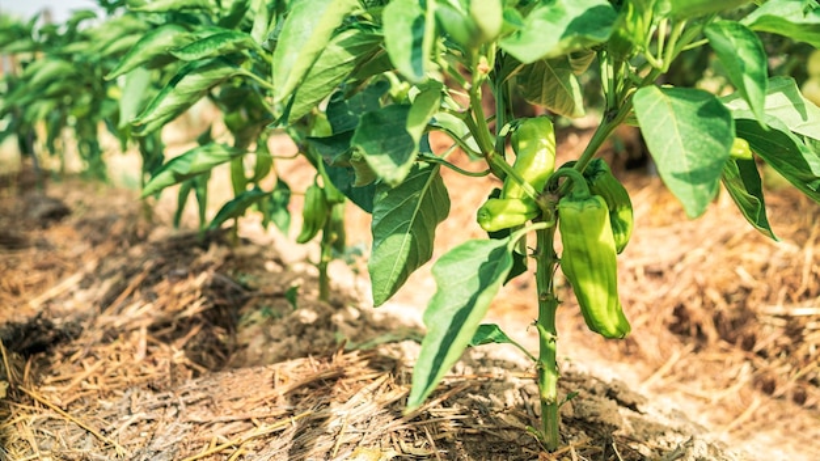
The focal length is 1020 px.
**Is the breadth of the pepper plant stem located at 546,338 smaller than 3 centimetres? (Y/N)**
Y.

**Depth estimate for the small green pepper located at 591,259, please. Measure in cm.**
63.0

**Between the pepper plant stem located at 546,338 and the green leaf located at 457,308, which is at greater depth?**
pepper plant stem

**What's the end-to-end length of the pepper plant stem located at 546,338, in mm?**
150

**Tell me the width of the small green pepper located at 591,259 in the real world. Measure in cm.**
3.5

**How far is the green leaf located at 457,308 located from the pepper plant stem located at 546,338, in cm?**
12.8

